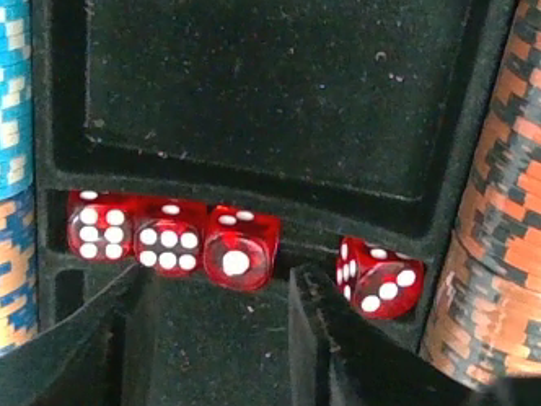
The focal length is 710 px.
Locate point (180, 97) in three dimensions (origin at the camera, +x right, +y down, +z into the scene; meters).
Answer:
(-0.024, -0.027, 0.183)

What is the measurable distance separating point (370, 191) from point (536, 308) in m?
0.054

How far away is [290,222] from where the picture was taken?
0.621 ft

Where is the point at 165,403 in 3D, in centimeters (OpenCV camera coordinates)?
(-3.5, 6.6, 23.2)

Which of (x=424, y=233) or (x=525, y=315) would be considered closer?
(x=525, y=315)

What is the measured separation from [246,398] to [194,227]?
0.242ft

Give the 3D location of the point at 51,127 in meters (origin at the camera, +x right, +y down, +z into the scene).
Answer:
(-0.054, -0.018, 0.172)

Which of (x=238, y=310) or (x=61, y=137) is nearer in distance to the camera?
(x=61, y=137)

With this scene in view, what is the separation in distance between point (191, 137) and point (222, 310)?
55 millimetres

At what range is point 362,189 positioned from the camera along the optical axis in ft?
0.609

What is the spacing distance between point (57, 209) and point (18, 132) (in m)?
0.025

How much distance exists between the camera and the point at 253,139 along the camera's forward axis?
18.4cm

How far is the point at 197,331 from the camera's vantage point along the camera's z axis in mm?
216

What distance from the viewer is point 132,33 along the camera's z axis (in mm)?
177

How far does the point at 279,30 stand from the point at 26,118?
0.065 meters

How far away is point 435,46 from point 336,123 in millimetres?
30

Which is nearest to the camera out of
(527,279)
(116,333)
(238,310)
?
(116,333)

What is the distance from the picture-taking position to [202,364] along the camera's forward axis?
0.222 metres

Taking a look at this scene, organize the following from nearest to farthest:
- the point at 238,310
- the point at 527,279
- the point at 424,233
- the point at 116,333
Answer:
1. the point at 116,333
2. the point at 527,279
3. the point at 424,233
4. the point at 238,310

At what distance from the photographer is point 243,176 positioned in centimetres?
18.6

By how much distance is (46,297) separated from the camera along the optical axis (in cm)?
19.5

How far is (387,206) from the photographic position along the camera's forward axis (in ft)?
0.598

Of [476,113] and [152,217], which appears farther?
[152,217]
